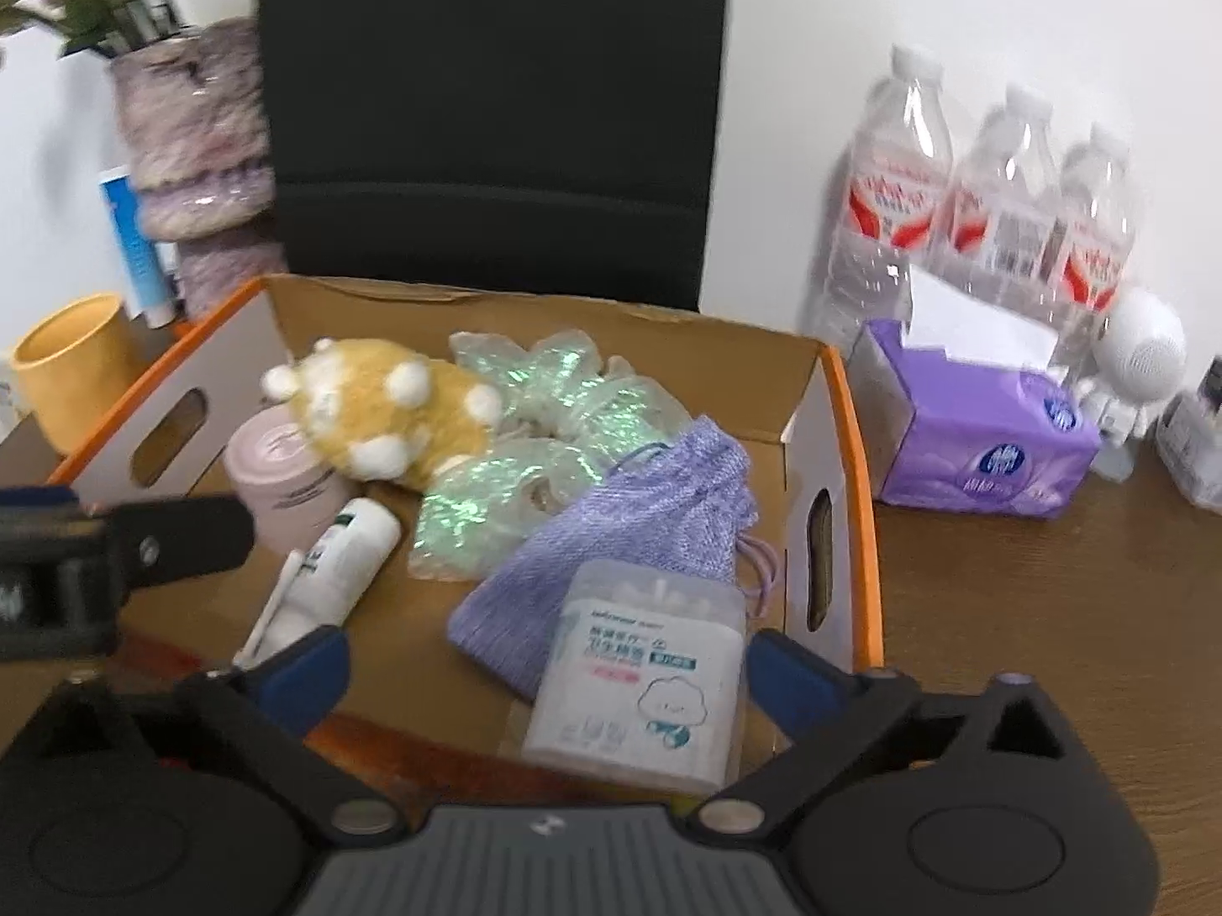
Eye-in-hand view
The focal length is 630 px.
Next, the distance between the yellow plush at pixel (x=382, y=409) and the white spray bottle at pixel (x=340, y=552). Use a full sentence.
The yellow plush at pixel (x=382, y=409) and the white spray bottle at pixel (x=340, y=552) are 6.6 cm apart.
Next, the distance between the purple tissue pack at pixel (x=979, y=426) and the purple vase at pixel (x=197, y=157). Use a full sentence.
The purple tissue pack at pixel (x=979, y=426) and the purple vase at pixel (x=197, y=157) are 48.2 cm apart.
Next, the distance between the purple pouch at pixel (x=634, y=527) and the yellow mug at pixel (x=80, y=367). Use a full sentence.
The purple pouch at pixel (x=634, y=527) and the yellow mug at pixel (x=80, y=367) are 34.5 cm apart.
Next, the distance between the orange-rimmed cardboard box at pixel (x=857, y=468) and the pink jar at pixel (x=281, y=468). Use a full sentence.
The orange-rimmed cardboard box at pixel (x=857, y=468) and the pink jar at pixel (x=281, y=468) are 23.3 cm apart.
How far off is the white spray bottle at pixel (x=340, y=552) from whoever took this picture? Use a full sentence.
From where the picture was taken, the white spray bottle at pixel (x=340, y=552) is about 25.0 cm away.
